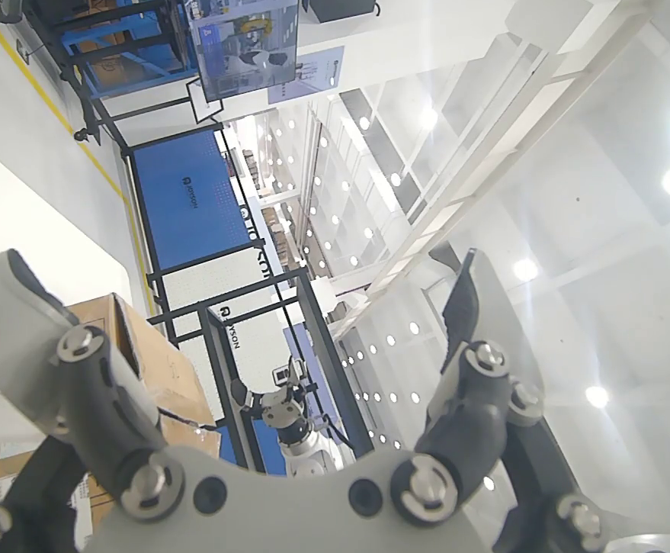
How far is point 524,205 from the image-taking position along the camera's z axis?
513.4cm

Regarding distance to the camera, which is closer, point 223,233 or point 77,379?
point 77,379

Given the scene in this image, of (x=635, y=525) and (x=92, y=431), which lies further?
(x=635, y=525)

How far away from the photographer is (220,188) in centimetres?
353.1

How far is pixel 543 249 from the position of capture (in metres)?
5.04

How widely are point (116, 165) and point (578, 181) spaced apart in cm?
521.3

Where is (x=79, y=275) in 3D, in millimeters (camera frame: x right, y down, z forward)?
(-469, 2, 619)

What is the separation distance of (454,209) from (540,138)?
55.62 inches

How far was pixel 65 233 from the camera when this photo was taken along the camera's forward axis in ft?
1.97

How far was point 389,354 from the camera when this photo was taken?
705.4cm

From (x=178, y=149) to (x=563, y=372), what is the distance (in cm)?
538.5

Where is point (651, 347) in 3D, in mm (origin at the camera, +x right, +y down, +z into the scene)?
(3438, 768, 4270)

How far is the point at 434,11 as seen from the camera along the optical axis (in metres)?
3.65

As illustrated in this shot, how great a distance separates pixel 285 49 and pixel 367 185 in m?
3.36

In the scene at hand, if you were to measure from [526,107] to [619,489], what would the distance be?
454.7cm

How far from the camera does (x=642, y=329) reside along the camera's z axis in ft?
14.19

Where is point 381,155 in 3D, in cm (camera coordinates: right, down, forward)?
(72.6, -186.1, 561.4)

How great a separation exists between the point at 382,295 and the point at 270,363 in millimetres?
4136

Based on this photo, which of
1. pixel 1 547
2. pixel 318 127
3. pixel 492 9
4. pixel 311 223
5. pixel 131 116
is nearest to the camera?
pixel 1 547

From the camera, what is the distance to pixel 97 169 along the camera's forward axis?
2.57 meters

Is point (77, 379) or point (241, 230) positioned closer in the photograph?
point (77, 379)

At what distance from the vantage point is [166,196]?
3.40 m

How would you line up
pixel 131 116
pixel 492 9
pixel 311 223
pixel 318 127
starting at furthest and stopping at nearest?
pixel 311 223 → pixel 318 127 → pixel 492 9 → pixel 131 116
